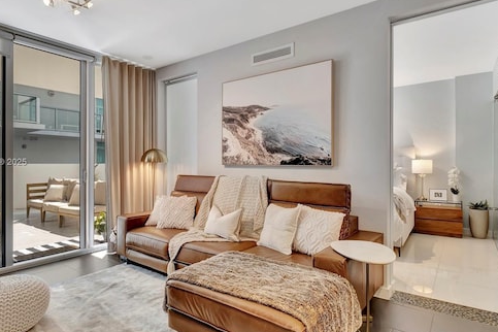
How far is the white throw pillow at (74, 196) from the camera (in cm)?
425.8
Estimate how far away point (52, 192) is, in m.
4.07
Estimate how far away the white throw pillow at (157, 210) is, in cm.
379.0
